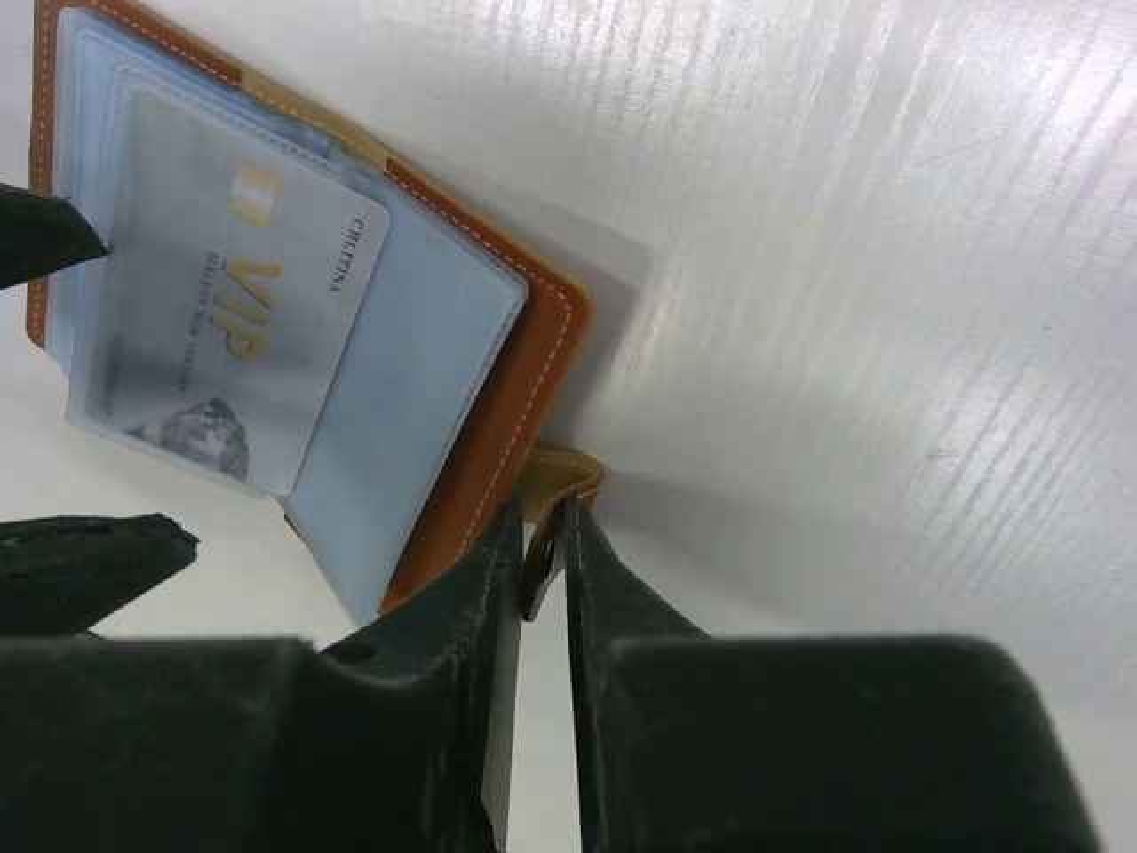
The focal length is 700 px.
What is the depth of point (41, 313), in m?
0.187
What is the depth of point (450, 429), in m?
0.146
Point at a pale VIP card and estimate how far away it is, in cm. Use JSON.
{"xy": [242, 258], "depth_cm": 14.7}
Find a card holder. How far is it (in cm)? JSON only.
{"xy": [448, 374], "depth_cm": 14.3}
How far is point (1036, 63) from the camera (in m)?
0.108
